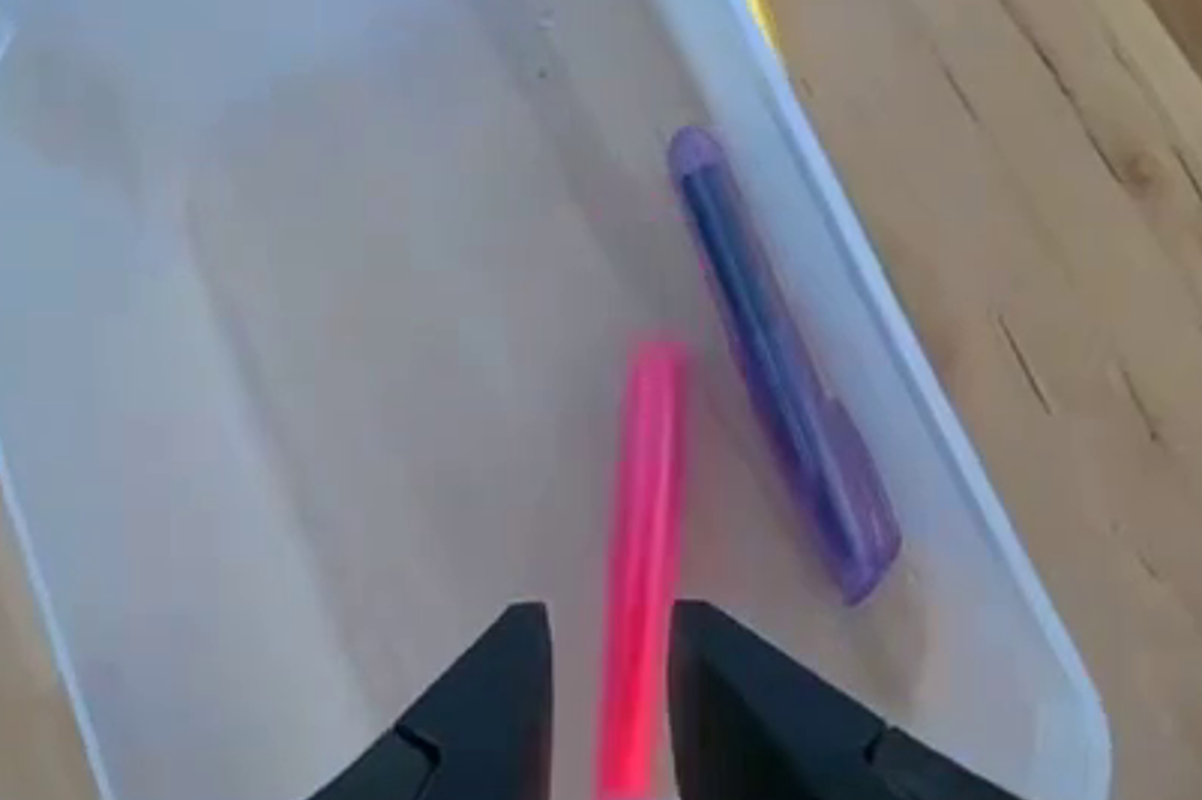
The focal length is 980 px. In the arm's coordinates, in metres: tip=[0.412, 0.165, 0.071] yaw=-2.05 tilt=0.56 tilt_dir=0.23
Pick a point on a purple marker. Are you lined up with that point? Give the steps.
Purple marker: at (816, 441)
Spot straight below the gripper: (733, 601)
Gap right in the picture ≈ 0.014 m
Gap up in the picture ≈ 0.029 m
Picture right, in the arm's axes = (cos(yaw), sin(yaw)) = (cos(-2.05), sin(-2.05)) = (-0.461, -0.887)
Picture up, in the arm's axes = (-sin(yaw), cos(yaw)) = (0.887, -0.461)
Move = gap right × picture right + gap up × picture up = 0.014 × (-0.461, -0.887) + 0.029 × (0.887, -0.461) = (0.019, -0.026) m
Target = tip + move = (0.412, 0.165) + (0.019, -0.026) = (0.431, 0.139) m
Distance to move = √(0.019² + (-0.026)²) = 0.032 m
Lined up (within 0.02 m)? 0.032 ≥ 0.02, so no
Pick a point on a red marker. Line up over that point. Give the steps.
Red marker: at (642, 564)
Spot straight below the gripper: (733, 601)
Gap right in the picture ≈ -0.016 m
Gap up in the picture ≈ 0.006 m
Picture right, in the arm's axes = (cos(yaw), sin(yaw)) = (cos(-2.05), sin(-2.05)) = (-0.461, -0.887)
Picture up, in the arm's axes = (-sin(yaw), cos(yaw)) = (0.887, -0.461)
Move = gap right × picture right + gap up × picture up = -0.016 × (-0.461, -0.887) + 0.006 × (0.887, -0.461) = (0.013, 0.011) m
Target = tip + move = (0.412, 0.165) + (0.013, 0.011) = (0.425, 0.176) m
Distance to move = √(0.013² + 0.011²) = 0.017 m
Lined up already (within 0.02 m)? 0.017 < 0.02, so yes
